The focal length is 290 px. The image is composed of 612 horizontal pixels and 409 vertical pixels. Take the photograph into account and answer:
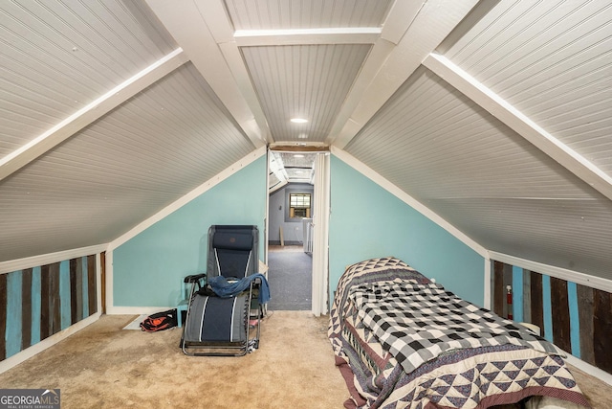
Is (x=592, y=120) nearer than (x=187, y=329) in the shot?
Yes

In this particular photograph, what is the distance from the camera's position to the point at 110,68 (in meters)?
1.25

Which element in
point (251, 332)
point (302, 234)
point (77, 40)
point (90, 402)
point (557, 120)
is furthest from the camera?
point (302, 234)

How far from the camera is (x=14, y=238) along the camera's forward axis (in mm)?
2104

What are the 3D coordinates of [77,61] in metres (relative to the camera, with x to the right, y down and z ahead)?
(-0.89, -0.55, 1.13)

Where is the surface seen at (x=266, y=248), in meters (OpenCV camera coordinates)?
(-0.52, 0.57, 3.79)

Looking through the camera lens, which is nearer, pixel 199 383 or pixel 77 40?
pixel 77 40

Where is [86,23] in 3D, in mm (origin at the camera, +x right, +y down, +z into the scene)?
(-770, -634, 1019)

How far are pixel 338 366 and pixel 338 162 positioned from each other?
2.32m

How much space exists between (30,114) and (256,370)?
2225mm

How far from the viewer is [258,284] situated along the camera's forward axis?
3.07m

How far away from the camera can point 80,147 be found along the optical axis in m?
1.62

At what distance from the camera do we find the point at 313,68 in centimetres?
177

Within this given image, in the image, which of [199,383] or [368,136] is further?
[368,136]

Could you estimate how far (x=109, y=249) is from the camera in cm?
354

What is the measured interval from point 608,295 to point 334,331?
7.50ft

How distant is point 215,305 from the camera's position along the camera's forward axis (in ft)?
9.00

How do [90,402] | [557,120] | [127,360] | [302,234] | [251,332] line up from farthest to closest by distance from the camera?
[302,234]
[251,332]
[127,360]
[90,402]
[557,120]

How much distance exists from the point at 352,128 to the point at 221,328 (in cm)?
220

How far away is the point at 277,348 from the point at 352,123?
2211mm

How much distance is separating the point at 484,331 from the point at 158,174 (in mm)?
2786

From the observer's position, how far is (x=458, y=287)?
12.3ft

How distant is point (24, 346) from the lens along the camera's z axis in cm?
246
